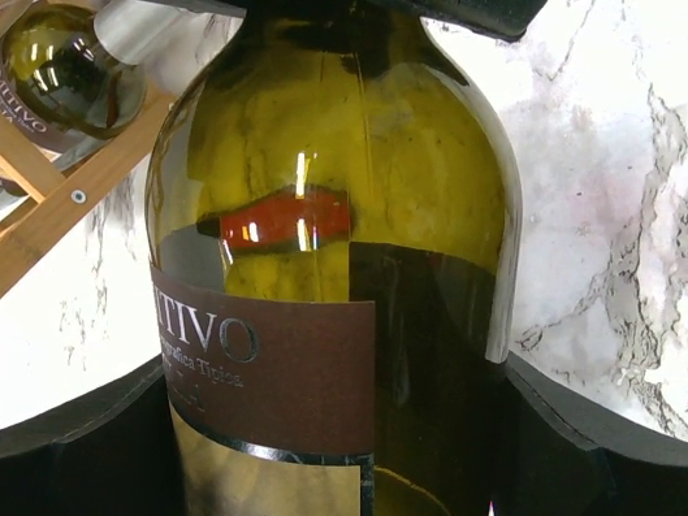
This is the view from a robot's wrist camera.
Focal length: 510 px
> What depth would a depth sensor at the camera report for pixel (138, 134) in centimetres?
34 cm
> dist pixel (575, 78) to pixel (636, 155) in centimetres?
4 cm
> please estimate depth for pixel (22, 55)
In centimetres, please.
29 cm
